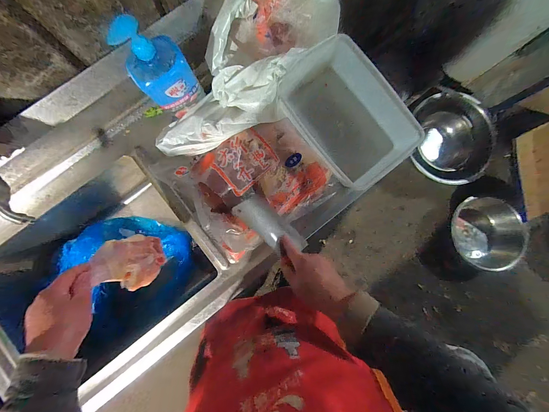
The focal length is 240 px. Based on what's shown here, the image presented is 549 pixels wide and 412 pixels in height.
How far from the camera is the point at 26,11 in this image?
0.44 m

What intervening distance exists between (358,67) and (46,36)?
2.226 feet

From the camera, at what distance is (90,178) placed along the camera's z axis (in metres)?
0.68

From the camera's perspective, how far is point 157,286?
34.37 inches

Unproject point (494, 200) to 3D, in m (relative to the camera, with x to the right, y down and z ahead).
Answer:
(1.429, -0.034, 1.581)

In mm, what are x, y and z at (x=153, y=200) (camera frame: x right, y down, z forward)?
(-446, -20, 895)

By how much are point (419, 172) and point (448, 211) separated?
0.32m

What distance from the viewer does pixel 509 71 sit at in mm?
1332

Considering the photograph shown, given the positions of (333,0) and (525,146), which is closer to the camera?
(333,0)

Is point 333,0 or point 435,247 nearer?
point 333,0

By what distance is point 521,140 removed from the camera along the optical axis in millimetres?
1285

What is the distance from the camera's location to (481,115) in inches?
55.17

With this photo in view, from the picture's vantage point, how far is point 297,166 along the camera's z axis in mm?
620

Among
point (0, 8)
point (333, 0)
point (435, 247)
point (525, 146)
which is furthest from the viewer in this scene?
point (435, 247)

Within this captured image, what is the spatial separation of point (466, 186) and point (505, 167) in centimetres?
24.3

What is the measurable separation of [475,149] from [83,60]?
1857 mm

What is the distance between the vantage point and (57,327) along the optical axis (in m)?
0.34

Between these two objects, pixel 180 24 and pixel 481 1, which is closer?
pixel 180 24

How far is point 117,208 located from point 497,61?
194.6cm

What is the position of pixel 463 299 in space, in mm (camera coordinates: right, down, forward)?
(1120, 553, 1437)

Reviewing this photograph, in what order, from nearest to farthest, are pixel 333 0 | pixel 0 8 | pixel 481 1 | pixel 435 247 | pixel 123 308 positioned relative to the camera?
pixel 0 8 < pixel 333 0 < pixel 123 308 < pixel 481 1 < pixel 435 247

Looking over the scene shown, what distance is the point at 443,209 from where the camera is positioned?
1503 millimetres

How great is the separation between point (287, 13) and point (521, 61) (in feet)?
4.73
